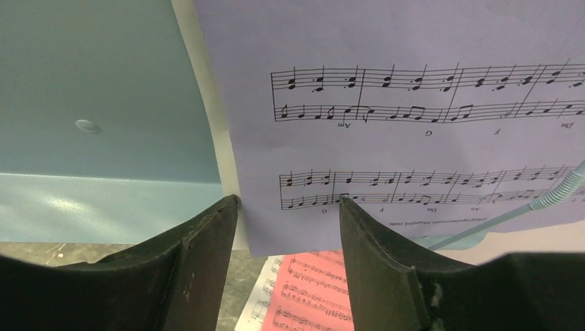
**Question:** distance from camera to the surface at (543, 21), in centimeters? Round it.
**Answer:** Roughly 9 cm from the viewpoint.

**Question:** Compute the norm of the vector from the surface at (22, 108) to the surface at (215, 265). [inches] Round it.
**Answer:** Best guess: 4 in.

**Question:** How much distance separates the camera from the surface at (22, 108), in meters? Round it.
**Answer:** I'd estimate 0.12 m.

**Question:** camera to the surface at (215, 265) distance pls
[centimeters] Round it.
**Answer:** 11 cm from the camera.

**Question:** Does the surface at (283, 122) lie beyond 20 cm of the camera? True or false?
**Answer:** false

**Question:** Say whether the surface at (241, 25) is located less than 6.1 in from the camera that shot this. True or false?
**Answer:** true

